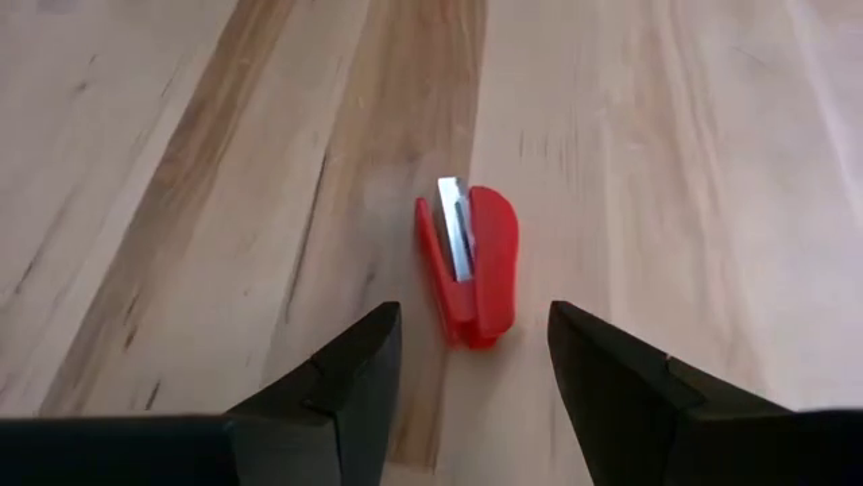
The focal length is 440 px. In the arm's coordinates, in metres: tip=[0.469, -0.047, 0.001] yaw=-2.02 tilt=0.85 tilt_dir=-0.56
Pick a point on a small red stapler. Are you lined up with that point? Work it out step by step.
Small red stapler: at (468, 263)
Going straight down, the gripper lands at: (481, 317)
Gap right in the picture ~ -0.005 m
Gap up in the picture ~ 0.010 m
Picture right, in the arm's axes = (cos(yaw), sin(yaw)) = (cos(-2.02), sin(-2.02)) = (-0.434, -0.901)
Picture up, in the arm's axes = (-sin(yaw), cos(yaw)) = (0.901, -0.434)
Move = gap right * picture right + gap up * picture up = -0.005 * (-0.434, -0.901) + 0.010 * (0.901, -0.434) = (0.011, 0.000) m
Target = tip + move = (0.469, -0.047) + (0.011, 0.000) = (0.480, -0.047) m
Distance to move = sqrt(0.011**2 + 0.000**2) = 0.011 m
Lined up (within 0.02 m)? 0.011 < 0.02, so yes
